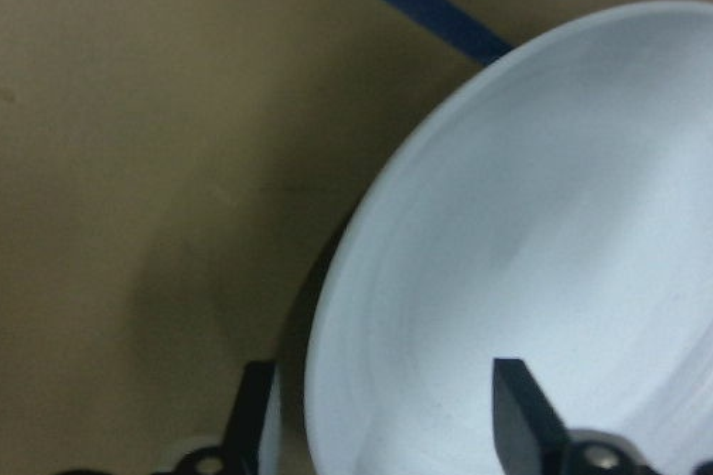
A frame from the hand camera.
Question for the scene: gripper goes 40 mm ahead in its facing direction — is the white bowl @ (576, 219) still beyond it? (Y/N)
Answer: Y.
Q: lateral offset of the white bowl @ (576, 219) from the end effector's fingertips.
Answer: From here, 3 in right.
